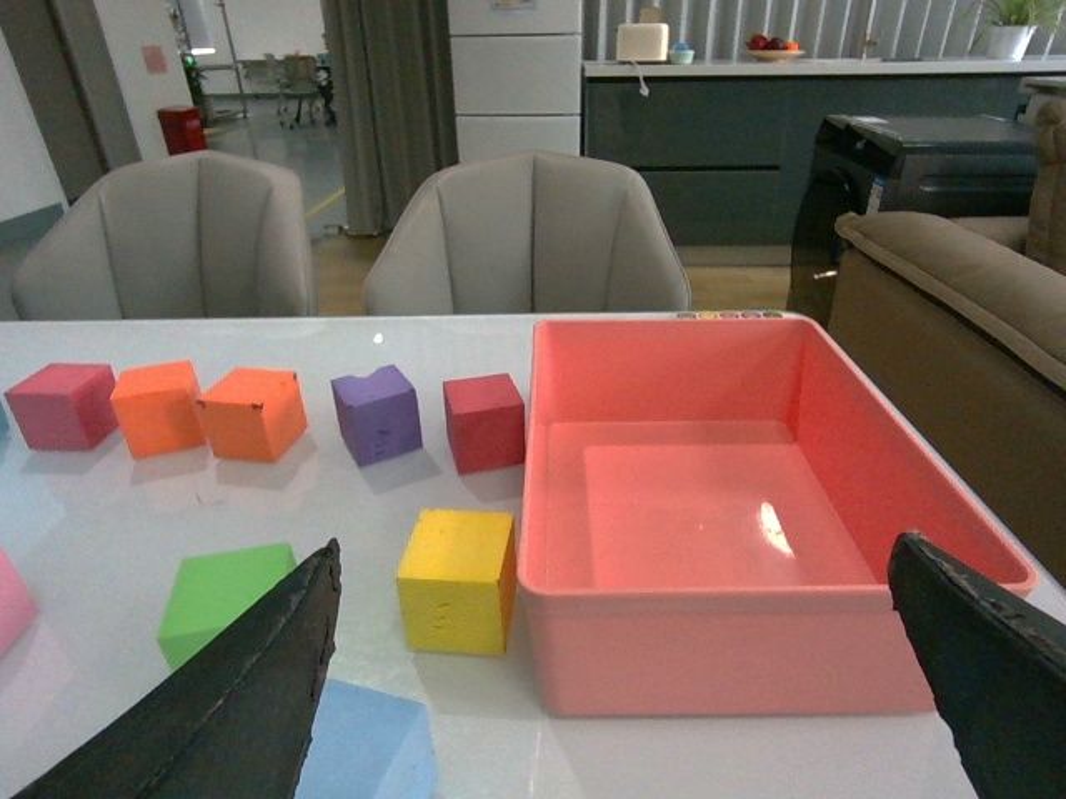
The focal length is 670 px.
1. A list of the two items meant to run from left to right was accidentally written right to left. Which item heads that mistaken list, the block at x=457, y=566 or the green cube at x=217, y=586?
the block
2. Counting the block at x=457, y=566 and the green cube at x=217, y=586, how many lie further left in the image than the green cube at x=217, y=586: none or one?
none
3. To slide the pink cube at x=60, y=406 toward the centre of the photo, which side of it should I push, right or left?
left
